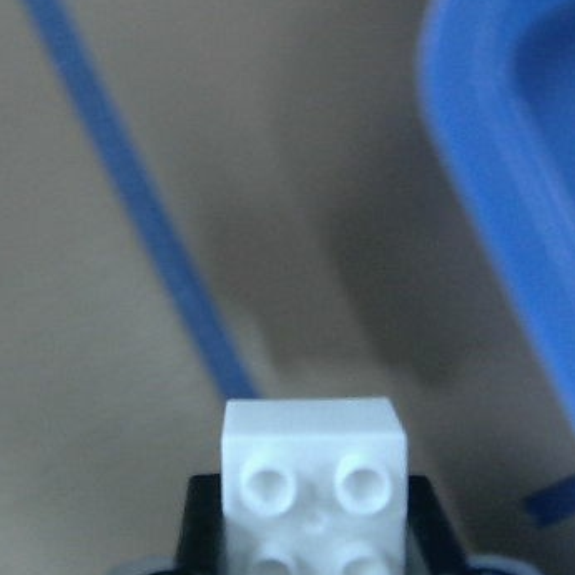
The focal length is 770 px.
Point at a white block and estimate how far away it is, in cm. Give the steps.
Pixel: (313, 467)
Edges: (223, 504), (406, 502)
Span in pixels = sqrt((406 - 223)**2 + (504 - 502)**2) = 183 px
Physical span ~ 3.1 cm
Distance from the camera = focal length * physical span / span in pixels = 770 * 3.1 / 183 = 13.0 cm
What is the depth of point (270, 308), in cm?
22.6
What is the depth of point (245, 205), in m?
0.224
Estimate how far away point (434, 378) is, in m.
0.224
